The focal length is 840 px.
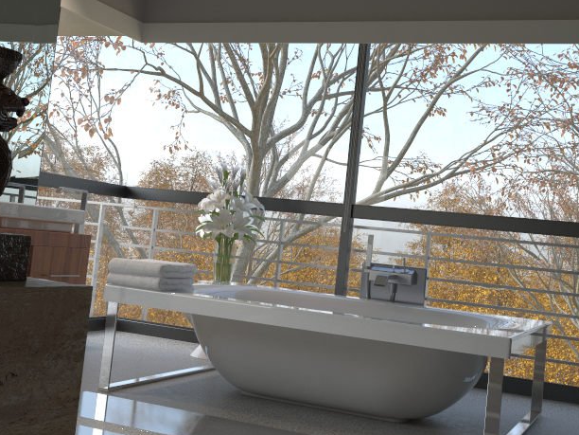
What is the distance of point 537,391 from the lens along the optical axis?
4514mm

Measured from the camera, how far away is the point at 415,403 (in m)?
3.85

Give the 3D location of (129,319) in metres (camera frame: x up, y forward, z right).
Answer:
(-0.76, 6.33, -1.19)

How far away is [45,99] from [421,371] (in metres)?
3.15

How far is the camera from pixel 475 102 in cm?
716

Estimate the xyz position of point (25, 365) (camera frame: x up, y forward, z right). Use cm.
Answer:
(-22, 127, -39)

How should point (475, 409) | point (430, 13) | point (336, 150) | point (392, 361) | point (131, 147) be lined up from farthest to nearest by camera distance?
point (131, 147)
point (336, 150)
point (430, 13)
point (475, 409)
point (392, 361)

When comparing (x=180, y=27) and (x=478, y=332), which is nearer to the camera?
(x=478, y=332)

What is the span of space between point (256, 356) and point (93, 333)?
241 centimetres

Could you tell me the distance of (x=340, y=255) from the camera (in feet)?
18.5

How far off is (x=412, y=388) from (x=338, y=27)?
286 cm

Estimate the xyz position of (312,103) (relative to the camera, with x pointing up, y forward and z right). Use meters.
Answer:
(2.69, 19.75, 0.55)

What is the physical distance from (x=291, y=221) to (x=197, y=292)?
4.92m

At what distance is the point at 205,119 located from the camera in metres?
8.51

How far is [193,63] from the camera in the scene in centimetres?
886

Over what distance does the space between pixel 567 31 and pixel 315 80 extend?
3.22 metres

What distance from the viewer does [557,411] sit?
4675mm

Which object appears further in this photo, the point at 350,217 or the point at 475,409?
the point at 350,217

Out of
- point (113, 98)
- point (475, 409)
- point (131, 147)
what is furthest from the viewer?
point (113, 98)

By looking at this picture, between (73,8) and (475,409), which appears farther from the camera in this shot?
(73,8)

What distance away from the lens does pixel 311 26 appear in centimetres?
583

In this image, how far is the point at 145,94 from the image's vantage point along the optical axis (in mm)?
9130

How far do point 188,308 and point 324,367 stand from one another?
686 mm
